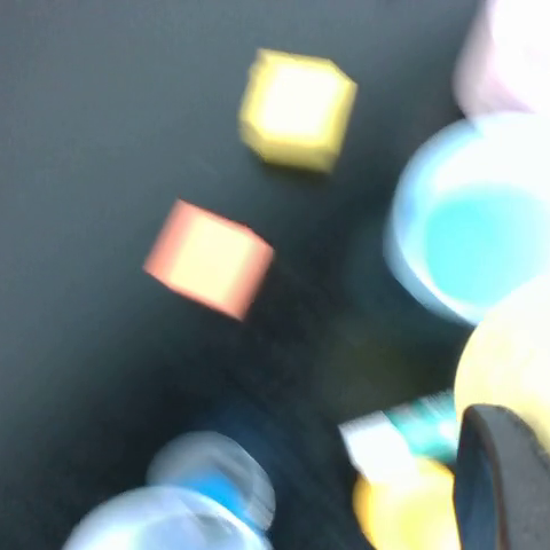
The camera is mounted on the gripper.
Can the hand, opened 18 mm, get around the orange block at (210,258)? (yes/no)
No.
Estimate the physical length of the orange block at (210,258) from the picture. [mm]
Maybe 56 mm.
